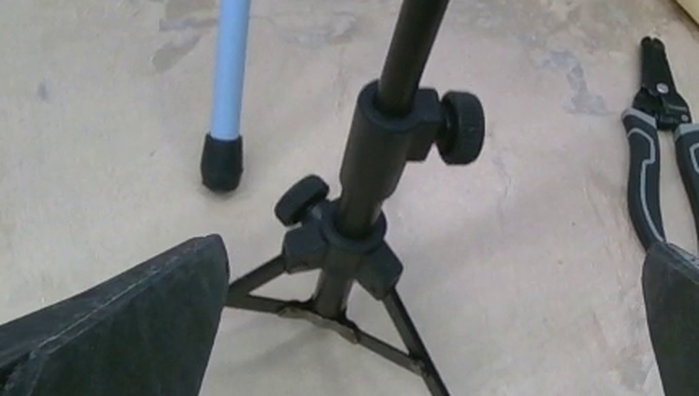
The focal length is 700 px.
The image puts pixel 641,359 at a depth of 13 inches.
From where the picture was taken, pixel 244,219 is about 14 inches away.
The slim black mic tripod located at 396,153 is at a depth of 8 inches.
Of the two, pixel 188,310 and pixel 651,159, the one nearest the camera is pixel 188,310.
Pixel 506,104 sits 16 inches from the camera.
